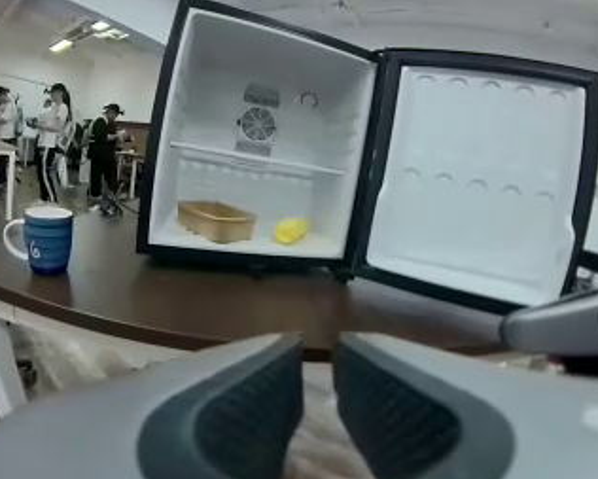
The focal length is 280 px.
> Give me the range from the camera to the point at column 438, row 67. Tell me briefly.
Roughly 435 millimetres.
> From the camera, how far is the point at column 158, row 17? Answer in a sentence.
The depth is 2445 millimetres.
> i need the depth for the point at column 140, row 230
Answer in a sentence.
It's 476 millimetres away.
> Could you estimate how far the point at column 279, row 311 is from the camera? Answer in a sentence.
I'd estimate 452 millimetres.
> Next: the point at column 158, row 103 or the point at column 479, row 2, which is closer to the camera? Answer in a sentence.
The point at column 158, row 103 is the nearer one.
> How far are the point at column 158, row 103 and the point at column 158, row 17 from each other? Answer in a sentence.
I get 3302 millimetres.
